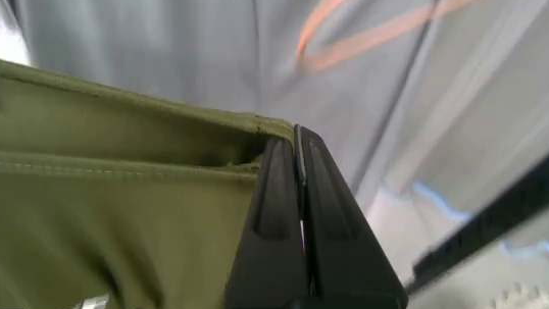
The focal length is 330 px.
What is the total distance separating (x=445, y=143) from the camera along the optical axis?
1068 millimetres

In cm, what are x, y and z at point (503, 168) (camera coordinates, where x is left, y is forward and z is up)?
(-72.2, 105.2, -4.4)

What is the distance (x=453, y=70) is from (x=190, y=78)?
3.151 ft

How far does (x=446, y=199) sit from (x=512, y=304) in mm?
675

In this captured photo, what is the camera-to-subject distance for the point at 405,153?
3.721ft

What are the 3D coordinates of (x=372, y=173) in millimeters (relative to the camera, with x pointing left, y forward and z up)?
(-381, 1294, -74)

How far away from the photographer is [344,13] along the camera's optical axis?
0.939m

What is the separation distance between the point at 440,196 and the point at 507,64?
56.3cm

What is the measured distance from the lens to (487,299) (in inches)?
41.97

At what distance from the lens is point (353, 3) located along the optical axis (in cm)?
91.1

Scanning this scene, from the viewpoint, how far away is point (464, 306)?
3.412 ft

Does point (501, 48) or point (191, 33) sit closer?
point (501, 48)

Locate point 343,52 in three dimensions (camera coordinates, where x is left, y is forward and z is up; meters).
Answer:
(-0.214, 1.021, 0.317)

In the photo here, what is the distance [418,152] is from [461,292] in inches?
18.21

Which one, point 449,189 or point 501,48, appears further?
point 449,189

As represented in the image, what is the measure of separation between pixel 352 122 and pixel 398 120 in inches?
6.83

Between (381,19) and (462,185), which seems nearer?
(381,19)

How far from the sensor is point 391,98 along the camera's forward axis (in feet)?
3.332

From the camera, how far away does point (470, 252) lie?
473mm

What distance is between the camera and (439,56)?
90.7 cm

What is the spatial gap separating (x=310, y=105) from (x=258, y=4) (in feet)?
1.289
